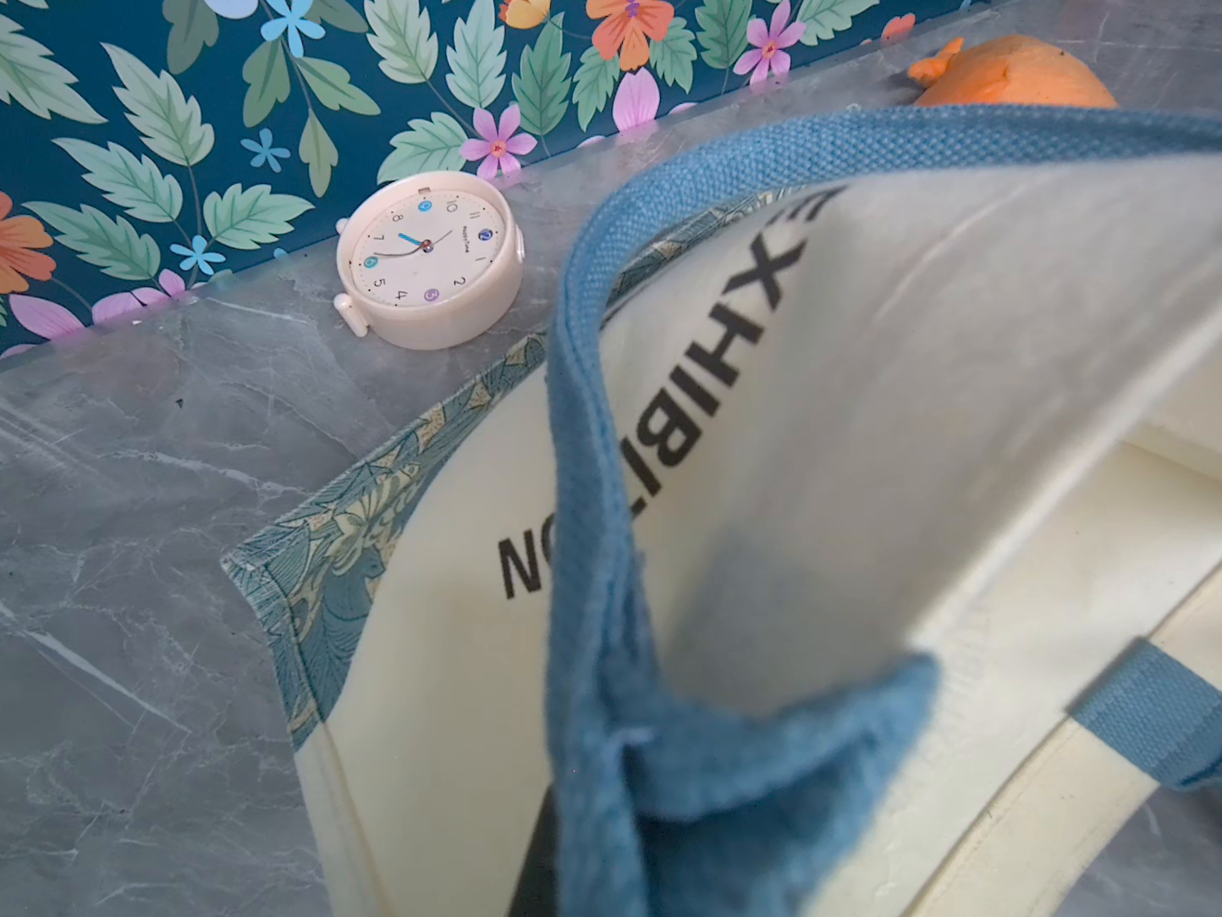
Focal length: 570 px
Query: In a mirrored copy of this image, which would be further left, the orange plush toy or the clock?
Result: the orange plush toy
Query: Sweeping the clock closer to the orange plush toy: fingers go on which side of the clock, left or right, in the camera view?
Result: left
